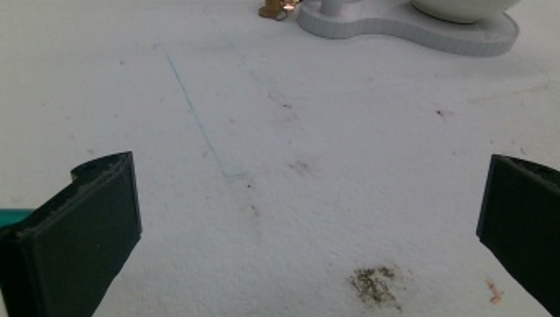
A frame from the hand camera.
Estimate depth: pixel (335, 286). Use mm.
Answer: around 155 mm
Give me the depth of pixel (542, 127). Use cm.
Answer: around 27.1 cm
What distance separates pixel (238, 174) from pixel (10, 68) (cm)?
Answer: around 17.1 cm
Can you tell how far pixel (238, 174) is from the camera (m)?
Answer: around 0.191 m
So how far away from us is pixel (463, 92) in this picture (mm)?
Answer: around 291 mm
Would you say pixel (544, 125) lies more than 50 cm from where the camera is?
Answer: no
